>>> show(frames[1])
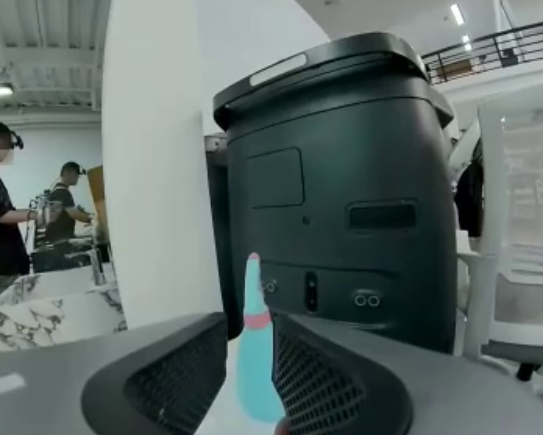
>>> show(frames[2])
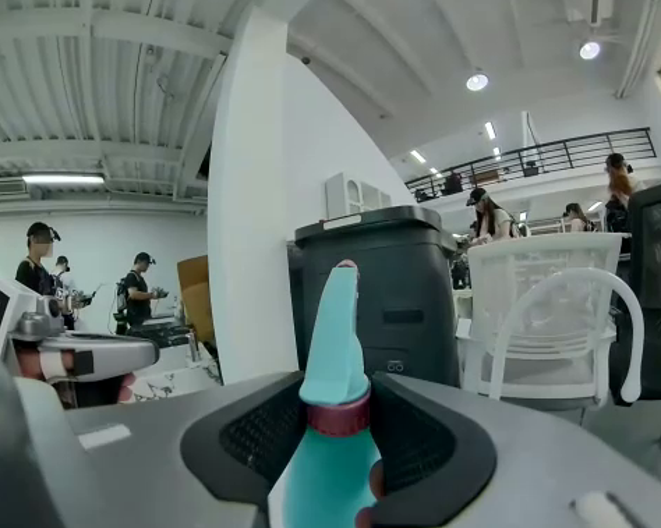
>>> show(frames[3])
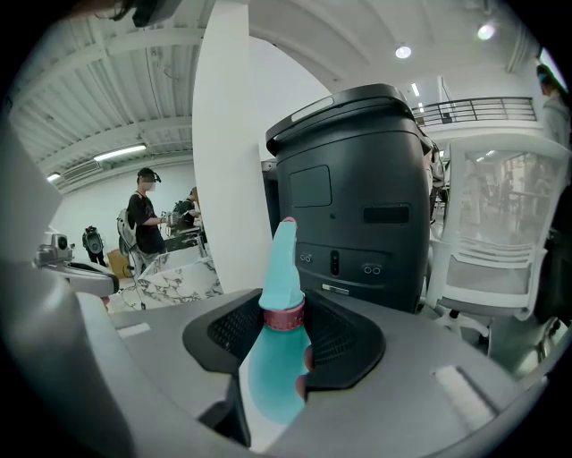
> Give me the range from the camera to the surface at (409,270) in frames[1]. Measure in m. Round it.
0.40 m
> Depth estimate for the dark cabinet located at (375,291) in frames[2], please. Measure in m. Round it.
0.63 m
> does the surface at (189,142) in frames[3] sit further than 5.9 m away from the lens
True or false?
False
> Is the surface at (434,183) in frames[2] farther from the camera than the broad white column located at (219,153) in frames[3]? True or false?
True
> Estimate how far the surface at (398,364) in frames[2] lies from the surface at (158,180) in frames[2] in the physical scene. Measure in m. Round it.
4.02 m
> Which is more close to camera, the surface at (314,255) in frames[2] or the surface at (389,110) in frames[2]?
The surface at (314,255) in frames[2]
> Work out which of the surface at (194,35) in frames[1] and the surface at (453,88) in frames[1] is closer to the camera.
The surface at (194,35) in frames[1]
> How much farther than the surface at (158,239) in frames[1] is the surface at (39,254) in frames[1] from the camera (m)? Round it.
0.56 m
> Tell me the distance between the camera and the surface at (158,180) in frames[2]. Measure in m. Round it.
2.75 m
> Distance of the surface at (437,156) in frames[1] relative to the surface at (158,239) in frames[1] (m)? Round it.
0.60 m
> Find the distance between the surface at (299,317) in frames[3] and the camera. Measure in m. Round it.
0.09 m
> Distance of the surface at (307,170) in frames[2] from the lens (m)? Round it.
2.01 m
